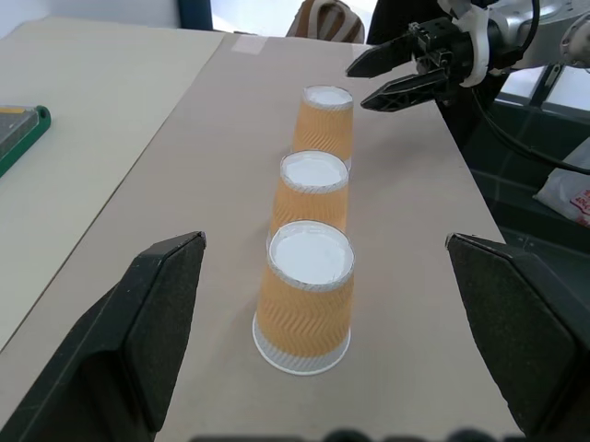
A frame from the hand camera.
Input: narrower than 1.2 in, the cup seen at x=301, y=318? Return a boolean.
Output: false
